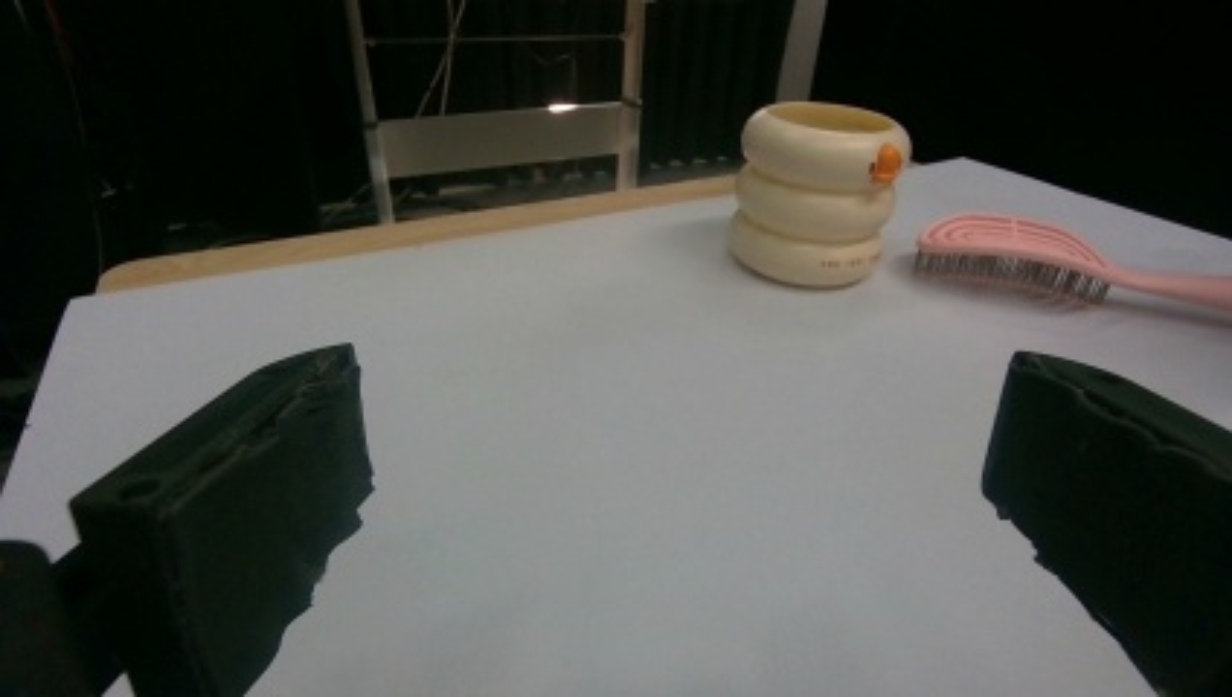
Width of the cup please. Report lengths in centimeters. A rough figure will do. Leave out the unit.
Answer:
10
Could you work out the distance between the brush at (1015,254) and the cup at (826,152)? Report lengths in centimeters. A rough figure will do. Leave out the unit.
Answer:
15
